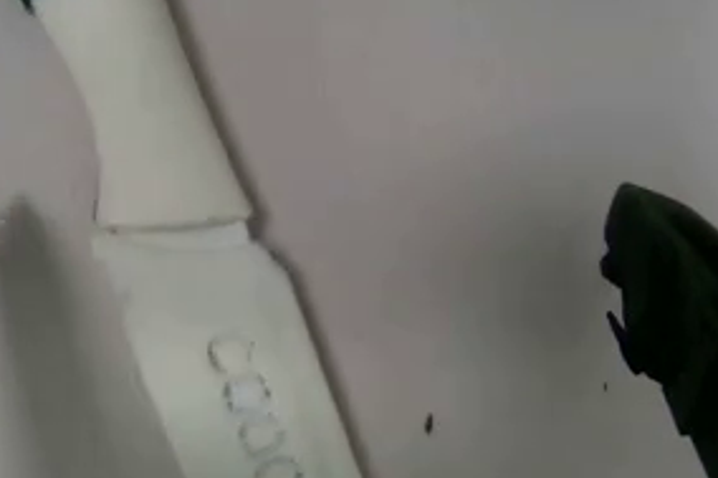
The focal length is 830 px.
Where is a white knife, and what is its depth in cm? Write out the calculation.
Location: (216, 330)
Edges: (93, 249), (242, 192)
Size in pixels = √((242 − 93)² + (249 − 192)²) = 160 px
Real size ≈ 2.4 cm
Distance = focal length × real size ÷ size in pixels = 830 × 2.4 ÷ 160 = 12.4 cm
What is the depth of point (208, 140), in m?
0.124
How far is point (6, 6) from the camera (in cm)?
13.0
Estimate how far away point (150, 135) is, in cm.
12.3
